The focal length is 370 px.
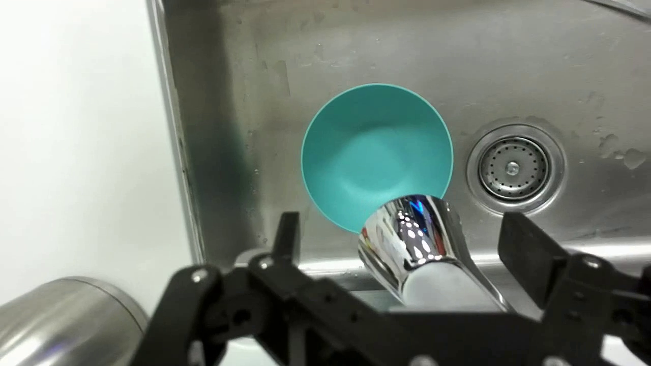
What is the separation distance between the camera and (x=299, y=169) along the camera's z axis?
0.50m

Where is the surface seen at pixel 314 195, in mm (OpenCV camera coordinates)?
(-17, 14, 434)

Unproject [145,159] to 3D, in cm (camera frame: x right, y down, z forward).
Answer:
(-18.7, -2.5, 38.2)

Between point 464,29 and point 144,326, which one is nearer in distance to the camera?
point 144,326

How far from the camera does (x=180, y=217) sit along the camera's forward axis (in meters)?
0.39

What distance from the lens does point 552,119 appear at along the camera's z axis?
1.464 feet

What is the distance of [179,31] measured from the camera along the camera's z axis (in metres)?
0.39

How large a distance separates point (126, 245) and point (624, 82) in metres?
0.58

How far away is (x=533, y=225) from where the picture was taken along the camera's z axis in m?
0.14

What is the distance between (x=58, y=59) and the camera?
37.9 centimetres

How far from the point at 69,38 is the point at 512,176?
0.52 m

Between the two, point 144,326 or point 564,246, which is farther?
point 564,246

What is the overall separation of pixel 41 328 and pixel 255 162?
27.7 cm

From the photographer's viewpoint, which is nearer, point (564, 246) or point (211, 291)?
point (211, 291)

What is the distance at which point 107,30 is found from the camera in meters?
0.37

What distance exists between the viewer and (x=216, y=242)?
16.82 inches

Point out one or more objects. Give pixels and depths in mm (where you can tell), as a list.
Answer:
- spout [407,229]
- steel container [71,326]: 356 mm

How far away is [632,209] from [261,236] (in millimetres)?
458
